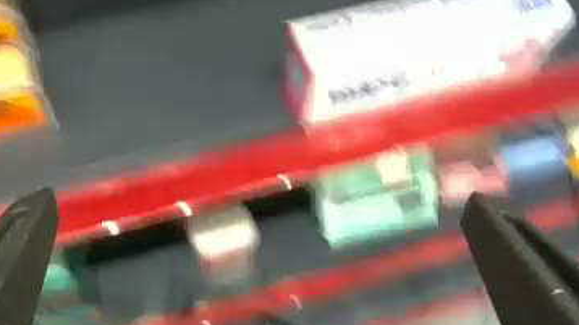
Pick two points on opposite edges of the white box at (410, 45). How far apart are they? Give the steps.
True span ≈ 19.2 cm
Endpoints: (284, 78), (568, 4)
Apparent span = √((568 − 284)² + (78 − 4)²) = 293 px
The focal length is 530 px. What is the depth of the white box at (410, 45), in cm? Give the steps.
Distance = focal length × true span ÷ apparent span = 530 × 19.2 ÷ 293 = 34.7 cm
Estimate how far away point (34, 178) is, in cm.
35.5
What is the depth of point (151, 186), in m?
0.369
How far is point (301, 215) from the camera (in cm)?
79.8
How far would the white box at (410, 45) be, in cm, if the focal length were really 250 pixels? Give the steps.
Distance = focal length × true span ÷ apparent span = 250 × 19.2 ÷ 293 = 16.4 cm
